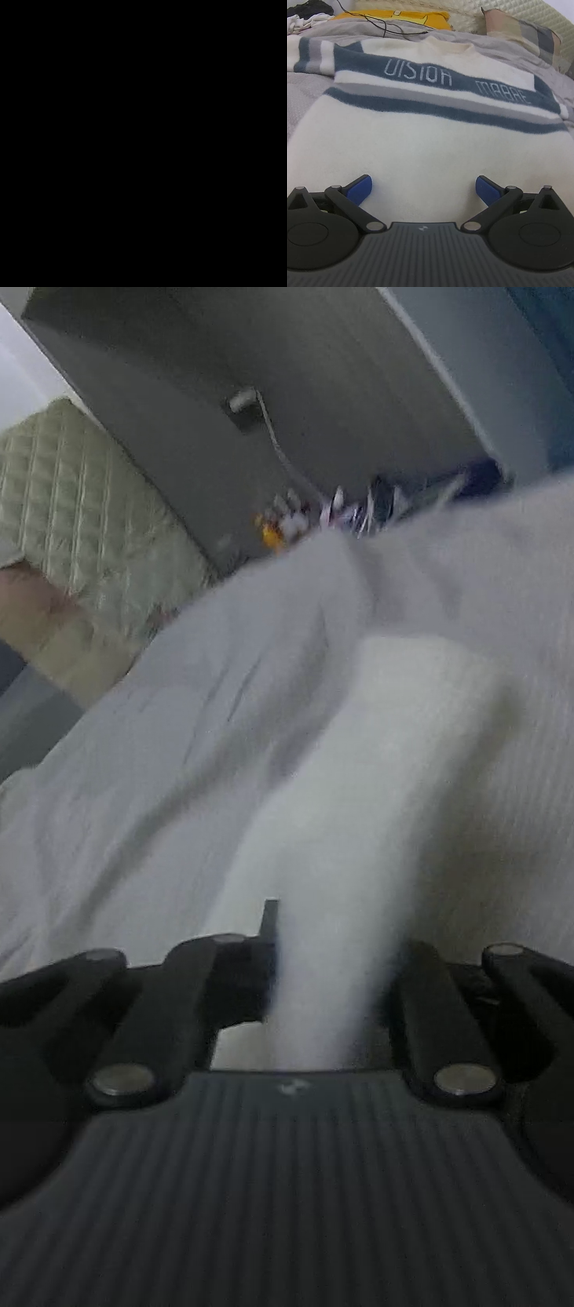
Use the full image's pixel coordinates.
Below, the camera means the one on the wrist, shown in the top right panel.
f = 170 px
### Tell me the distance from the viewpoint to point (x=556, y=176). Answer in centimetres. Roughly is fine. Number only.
20

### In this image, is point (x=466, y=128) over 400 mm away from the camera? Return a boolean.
false

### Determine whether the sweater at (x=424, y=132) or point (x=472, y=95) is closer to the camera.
sweater at (x=424, y=132)

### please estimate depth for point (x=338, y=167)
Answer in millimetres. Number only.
147

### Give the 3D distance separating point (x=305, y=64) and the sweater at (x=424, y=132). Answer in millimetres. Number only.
304

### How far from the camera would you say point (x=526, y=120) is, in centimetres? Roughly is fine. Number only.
27

